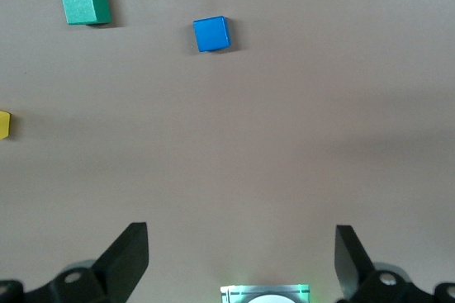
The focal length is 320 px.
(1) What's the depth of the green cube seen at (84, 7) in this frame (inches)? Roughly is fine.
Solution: Somewhere near 19 in.
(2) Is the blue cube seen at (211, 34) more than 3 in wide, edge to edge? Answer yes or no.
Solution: no
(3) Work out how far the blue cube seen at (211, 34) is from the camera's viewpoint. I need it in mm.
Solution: About 508 mm from the camera.
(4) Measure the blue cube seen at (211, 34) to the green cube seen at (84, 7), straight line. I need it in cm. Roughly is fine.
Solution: I'd say 20 cm.
